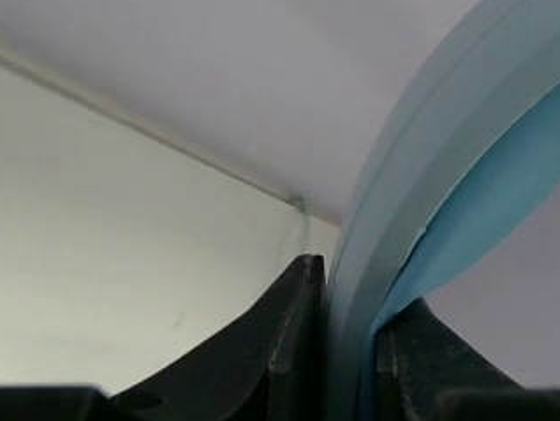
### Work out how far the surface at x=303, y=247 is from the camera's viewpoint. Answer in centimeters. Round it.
approx. 91 cm

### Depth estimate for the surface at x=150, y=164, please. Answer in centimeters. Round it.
approx. 72 cm

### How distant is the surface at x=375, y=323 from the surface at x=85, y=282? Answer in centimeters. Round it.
approx. 54 cm

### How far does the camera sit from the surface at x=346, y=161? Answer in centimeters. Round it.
approx. 84 cm

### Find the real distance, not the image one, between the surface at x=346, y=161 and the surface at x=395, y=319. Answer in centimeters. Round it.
approx. 75 cm

